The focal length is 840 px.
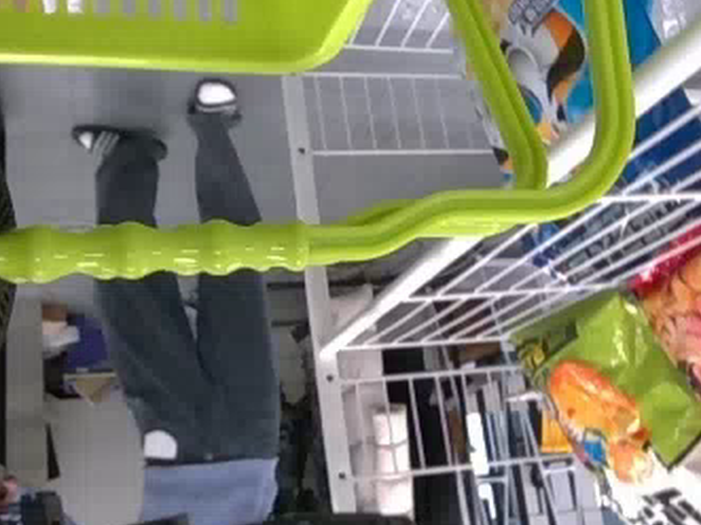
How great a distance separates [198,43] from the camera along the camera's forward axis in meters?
0.318

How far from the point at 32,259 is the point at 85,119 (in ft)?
6.775

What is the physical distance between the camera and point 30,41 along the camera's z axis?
0.288 metres

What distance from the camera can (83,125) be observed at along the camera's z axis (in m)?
2.102

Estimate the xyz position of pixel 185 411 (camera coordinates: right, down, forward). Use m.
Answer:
(-0.357, 0.321, 1.774)

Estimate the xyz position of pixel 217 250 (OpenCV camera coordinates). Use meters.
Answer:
(-0.026, -0.002, 0.162)

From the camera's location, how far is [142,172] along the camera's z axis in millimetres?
2148

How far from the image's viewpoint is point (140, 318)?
179.8 centimetres

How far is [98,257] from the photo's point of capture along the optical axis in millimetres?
154

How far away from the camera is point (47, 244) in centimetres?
15.1

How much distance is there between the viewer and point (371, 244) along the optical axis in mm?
175

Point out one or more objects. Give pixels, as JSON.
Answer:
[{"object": "handle", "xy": [193, 252]}]
